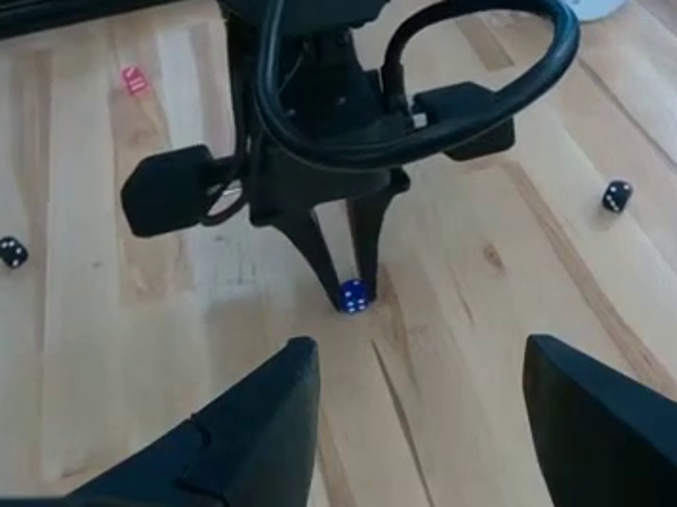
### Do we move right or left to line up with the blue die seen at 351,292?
Left, as far as I can tell.

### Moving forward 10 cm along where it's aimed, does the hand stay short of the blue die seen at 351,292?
Yes.

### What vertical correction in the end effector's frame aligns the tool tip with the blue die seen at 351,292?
The gripper should go 7.8 cm down.

